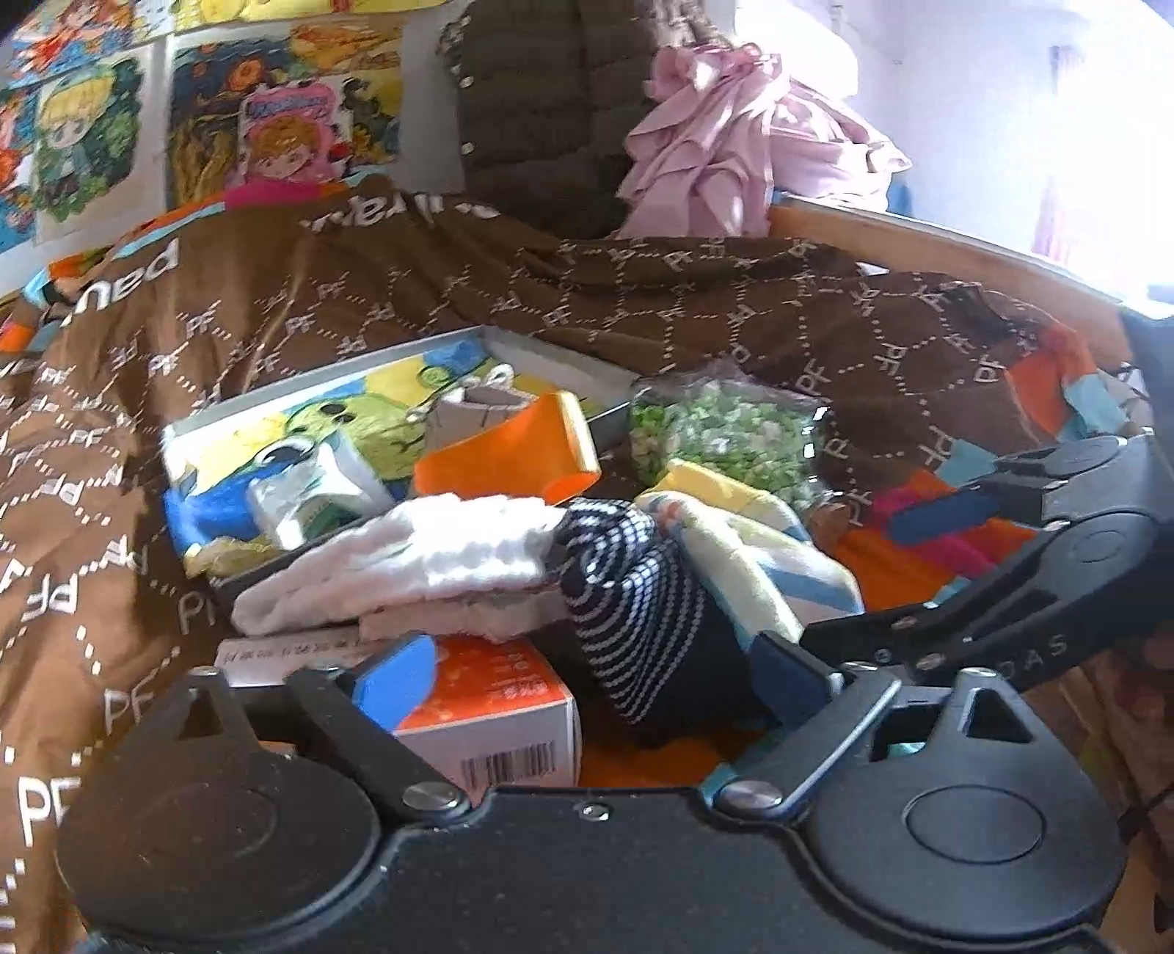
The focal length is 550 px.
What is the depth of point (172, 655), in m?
0.207
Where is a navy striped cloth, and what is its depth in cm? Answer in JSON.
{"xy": [638, 587], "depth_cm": 17.8}
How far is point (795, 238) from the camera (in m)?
0.567
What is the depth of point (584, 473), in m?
0.234
